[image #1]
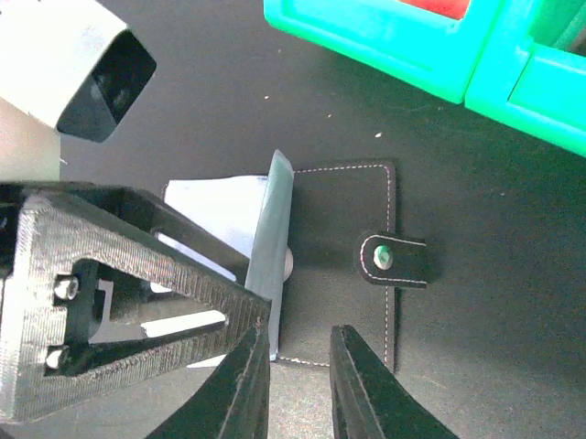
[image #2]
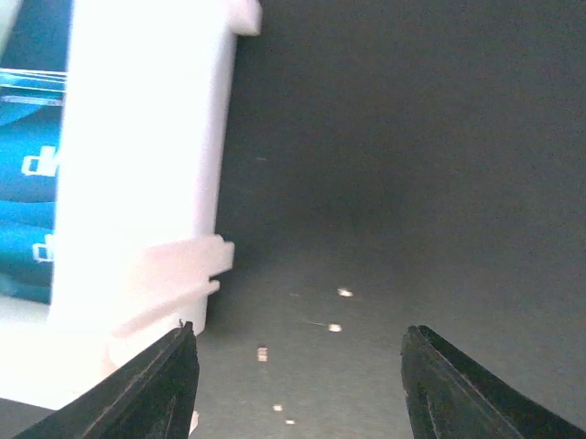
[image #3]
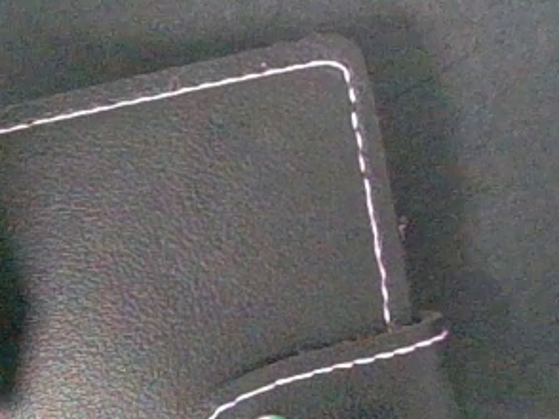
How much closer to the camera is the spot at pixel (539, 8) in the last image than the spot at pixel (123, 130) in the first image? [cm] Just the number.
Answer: 16.6
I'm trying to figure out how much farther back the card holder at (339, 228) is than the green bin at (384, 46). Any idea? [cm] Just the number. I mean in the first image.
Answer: 3.0
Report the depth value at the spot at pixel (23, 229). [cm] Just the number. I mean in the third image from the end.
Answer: 9.6
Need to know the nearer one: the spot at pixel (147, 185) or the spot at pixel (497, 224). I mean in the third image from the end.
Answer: spot at pixel (497, 224)
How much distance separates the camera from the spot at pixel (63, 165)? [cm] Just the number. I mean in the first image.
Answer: 30.7
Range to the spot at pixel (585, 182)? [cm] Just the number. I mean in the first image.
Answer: 14.6
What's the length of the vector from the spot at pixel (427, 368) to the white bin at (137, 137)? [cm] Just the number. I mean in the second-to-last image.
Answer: 11.1
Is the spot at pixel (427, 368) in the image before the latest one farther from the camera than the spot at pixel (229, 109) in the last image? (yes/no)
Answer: No
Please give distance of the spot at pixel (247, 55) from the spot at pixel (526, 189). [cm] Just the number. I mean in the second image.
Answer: 11.4
